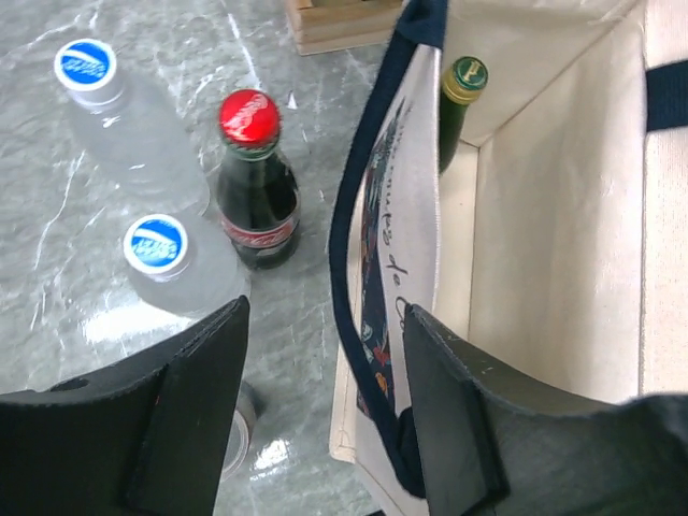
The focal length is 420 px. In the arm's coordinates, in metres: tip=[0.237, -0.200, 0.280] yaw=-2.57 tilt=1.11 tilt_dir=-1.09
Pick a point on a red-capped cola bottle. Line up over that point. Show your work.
Red-capped cola bottle: at (256, 183)
Going straight down, the gripper lands at: (285, 337)
Error right in the picture ≈ -0.029 m
Error up in the picture ≈ 0.075 m
Picture right, in the arm's axes = (cos(yaw), sin(yaw)) = (cos(-2.57), sin(-2.57)) = (-0.841, -0.541)
Picture up, in the arm's axes = (-sin(yaw), cos(yaw)) = (0.541, -0.841)
Move = error right × picture right + error up × picture up = -0.029 × (-0.841, -0.541) + 0.075 × (0.541, -0.841) = (0.065, -0.047) m
New position = tip + move = (0.237, -0.200) + (0.065, -0.047) = (0.302, -0.247) m
Distance to move = √(0.065² + (-0.047)²) = 0.080 m
Lined up already (within 0.02 m)? 0.080 ≥ 0.02, so no
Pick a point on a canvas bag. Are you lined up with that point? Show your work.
Canvas bag: at (553, 266)
Going straight down, the gripper lands at: (285, 337)
Error right in the picture ≈ 0.197 m
Error up in the picture ≈ 0.054 m
Picture right, in the arm's axes = (cos(yaw), sin(yaw)) = (cos(-2.57), sin(-2.57)) = (-0.841, -0.541)
Picture up, in the arm's axes = (-sin(yaw), cos(yaw)) = (0.541, -0.841)
Move = error right × picture right + error up × picture up = 0.197 × (-0.841, -0.541) + 0.054 × (0.541, -0.841) = (-0.136, -0.152) m
New position = tip + move = (0.237, -0.200) + (-0.136, -0.152) = (0.101, -0.352) m
Distance to move = √((-0.136)² + (-0.152)²) = 0.204 m
Lined up (within 0.02 m)? 0.204 ≥ 0.02, so no
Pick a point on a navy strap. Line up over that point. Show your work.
Navy strap: at (668, 81)
Going straight down, the gripper lands at: (285, 337)
Error right in the picture ≈ 0.198 m
Error up in the picture ≈ 0.139 m
Picture right, in the arm's axes = (cos(yaw), sin(yaw)) = (cos(-2.57), sin(-2.57)) = (-0.841, -0.541)
Picture up, in the arm's axes = (-sin(yaw), cos(yaw)) = (0.541, -0.841)
Move = error right × picture right + error up × picture up = 0.198 × (-0.841, -0.541) + 0.139 × (0.541, -0.841) = (-0.091, -0.224) m
New position = tip + move = (0.237, -0.200) + (-0.091, -0.224) = (0.146, -0.424) m
Distance to move = √((-0.091)² + (-0.224)²) = 0.242 m
Lined up already (within 0.02 m)? 0.242 ≥ 0.02, so no
